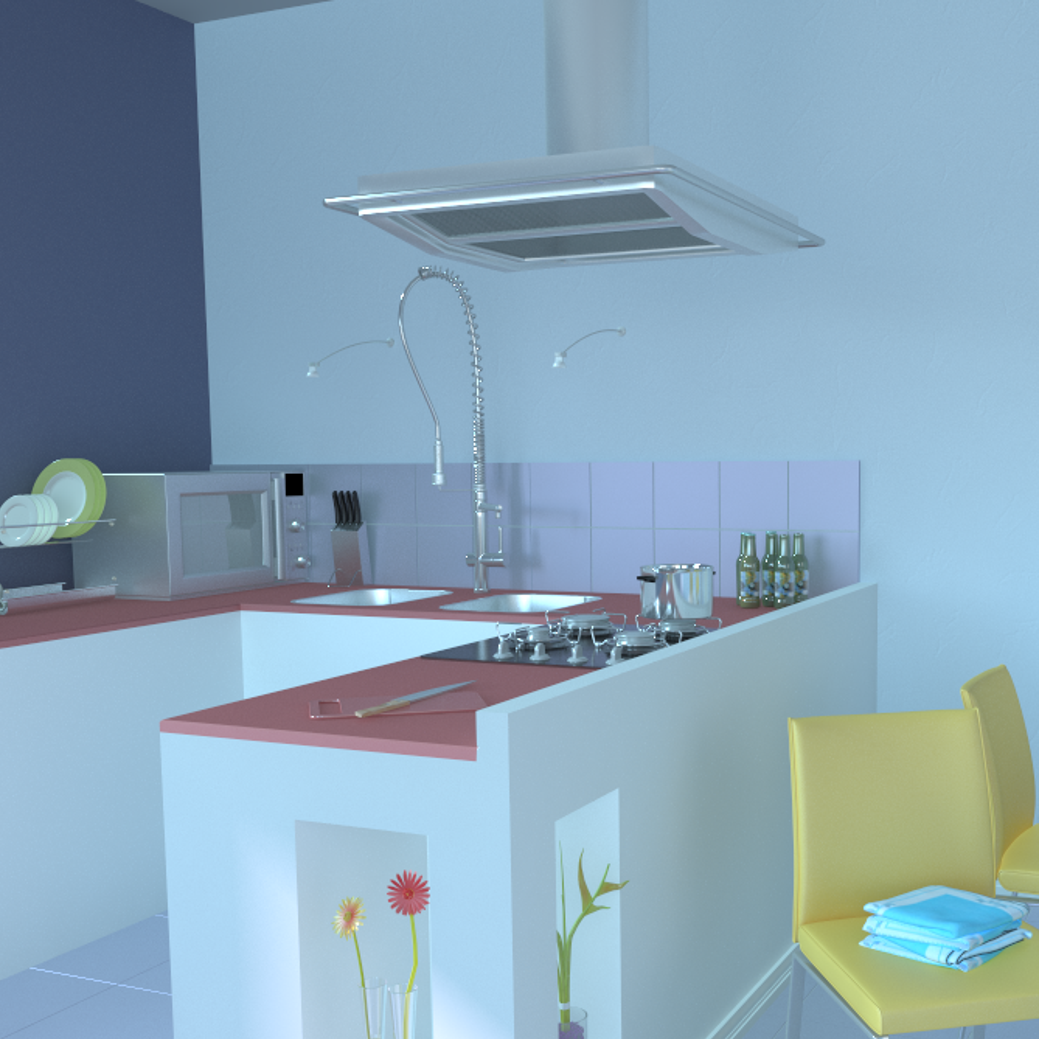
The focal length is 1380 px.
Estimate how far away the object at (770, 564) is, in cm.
358.7
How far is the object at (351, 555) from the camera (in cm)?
420.1
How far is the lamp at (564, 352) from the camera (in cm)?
367.0
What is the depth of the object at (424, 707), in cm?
216.1
